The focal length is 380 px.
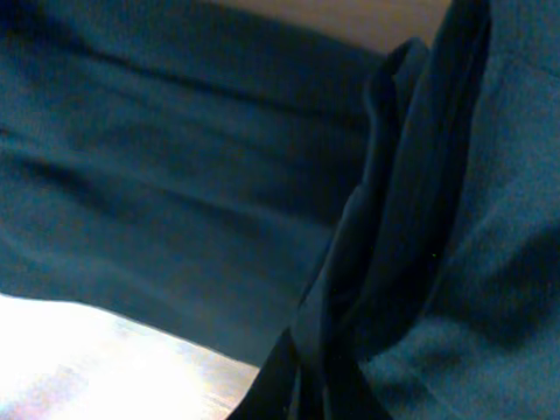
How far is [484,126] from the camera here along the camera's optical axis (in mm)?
151

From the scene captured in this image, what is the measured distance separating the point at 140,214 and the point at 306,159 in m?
0.099

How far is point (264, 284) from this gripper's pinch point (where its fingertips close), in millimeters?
106

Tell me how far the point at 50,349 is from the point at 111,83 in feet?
0.670

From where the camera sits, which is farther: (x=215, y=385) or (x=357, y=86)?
(x=215, y=385)

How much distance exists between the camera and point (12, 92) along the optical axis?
0.712 feet

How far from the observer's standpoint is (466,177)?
0.518ft

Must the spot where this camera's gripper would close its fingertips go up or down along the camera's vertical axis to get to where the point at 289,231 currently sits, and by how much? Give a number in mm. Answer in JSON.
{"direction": "up", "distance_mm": 24}

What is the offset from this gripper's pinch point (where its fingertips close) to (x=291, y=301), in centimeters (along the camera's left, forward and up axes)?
(0.1, 10.1, -1.3)

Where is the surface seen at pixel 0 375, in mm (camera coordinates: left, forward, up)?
(224, 321, -133)

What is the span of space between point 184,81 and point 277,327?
135mm

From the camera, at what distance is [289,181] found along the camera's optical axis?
18.4 centimetres

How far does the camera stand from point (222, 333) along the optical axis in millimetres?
219

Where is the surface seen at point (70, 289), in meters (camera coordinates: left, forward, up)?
(0.132, 0.250, -0.051)

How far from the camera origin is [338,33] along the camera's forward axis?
6.43 inches

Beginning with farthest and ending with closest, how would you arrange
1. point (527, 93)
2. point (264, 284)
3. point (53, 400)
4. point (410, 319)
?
point (53, 400)
point (264, 284)
point (410, 319)
point (527, 93)

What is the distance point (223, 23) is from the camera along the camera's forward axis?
18.0 cm

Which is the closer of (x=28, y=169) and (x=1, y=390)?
(x=28, y=169)

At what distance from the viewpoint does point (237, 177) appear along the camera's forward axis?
192 millimetres

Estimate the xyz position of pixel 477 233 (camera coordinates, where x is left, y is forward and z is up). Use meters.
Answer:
(-0.086, 0.158, -0.010)

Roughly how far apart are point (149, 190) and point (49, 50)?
0.091 m

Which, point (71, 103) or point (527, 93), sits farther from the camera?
point (71, 103)

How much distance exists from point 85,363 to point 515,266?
0.281m

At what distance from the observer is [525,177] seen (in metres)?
0.148

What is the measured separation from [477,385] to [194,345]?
0.159 meters

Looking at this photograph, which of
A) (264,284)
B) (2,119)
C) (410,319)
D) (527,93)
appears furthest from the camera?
(2,119)

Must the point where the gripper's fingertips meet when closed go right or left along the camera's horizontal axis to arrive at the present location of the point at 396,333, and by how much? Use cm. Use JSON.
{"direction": "right", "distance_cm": 4.9}
